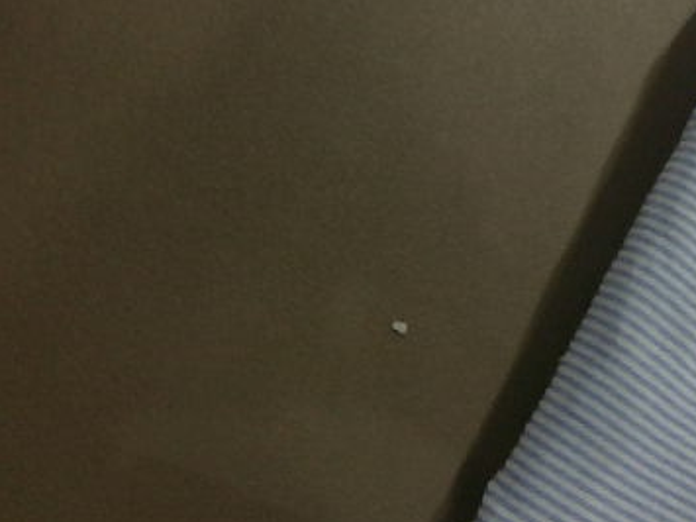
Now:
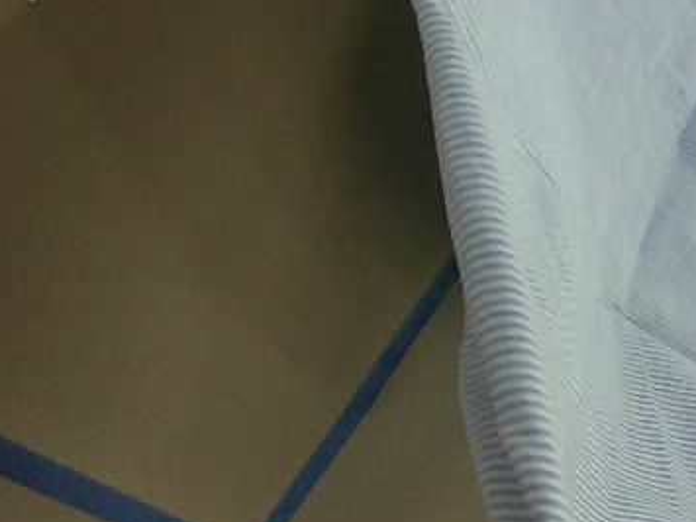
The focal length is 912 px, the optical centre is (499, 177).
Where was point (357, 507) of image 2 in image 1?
out of view
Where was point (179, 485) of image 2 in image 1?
out of view
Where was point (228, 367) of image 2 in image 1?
out of view
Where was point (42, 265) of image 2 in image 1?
out of view
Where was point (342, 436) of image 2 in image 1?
out of view
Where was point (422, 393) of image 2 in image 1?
out of view
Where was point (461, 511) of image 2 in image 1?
out of view
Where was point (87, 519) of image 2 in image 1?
out of view
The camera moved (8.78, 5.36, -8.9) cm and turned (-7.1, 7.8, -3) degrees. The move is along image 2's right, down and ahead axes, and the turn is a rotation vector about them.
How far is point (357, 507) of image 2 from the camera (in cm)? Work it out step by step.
In image 1: out of view, so can't triangulate
Depth ~ 36.4 cm
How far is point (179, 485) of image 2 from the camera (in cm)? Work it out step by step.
In image 1: out of view, so can't triangulate
Depth ~ 30.9 cm
